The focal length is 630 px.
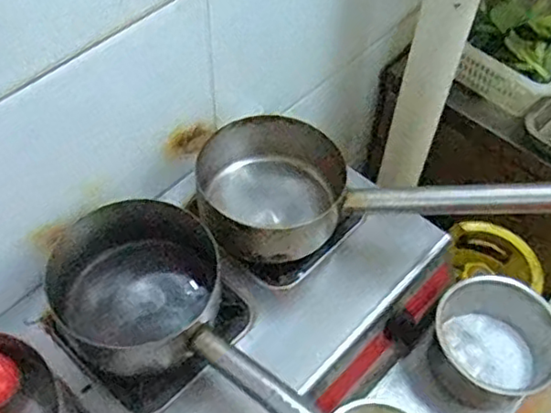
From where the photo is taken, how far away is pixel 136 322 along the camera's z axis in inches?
27.81

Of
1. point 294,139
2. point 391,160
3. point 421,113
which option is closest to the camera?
point 294,139

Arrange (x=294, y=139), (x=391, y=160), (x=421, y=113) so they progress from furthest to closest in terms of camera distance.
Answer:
(x=391, y=160)
(x=421, y=113)
(x=294, y=139)

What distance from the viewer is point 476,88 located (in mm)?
1105

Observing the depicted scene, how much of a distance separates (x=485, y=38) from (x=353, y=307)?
1.985ft

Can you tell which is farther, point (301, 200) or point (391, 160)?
point (391, 160)

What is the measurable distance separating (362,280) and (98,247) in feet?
1.051

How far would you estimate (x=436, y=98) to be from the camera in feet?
3.228

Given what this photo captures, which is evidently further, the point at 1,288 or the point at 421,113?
the point at 421,113

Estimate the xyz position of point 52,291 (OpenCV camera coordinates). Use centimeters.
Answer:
(-24.2, 9.3, 68.0)

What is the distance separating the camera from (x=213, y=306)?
68.2cm

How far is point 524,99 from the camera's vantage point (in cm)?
104.9

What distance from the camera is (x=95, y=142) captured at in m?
0.734

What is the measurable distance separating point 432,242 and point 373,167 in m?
0.450

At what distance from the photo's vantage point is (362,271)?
78.6 centimetres

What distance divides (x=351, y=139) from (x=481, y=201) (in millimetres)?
510

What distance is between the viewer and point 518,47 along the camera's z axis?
1149 mm

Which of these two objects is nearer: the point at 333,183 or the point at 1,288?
the point at 1,288

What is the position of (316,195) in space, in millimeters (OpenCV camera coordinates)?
(52, -13, 806)

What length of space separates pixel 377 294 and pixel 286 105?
423 millimetres

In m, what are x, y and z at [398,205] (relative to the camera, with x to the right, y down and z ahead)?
(0.141, -0.002, 0.724)

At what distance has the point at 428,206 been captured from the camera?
0.715 meters

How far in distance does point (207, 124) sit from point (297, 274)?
0.230 m
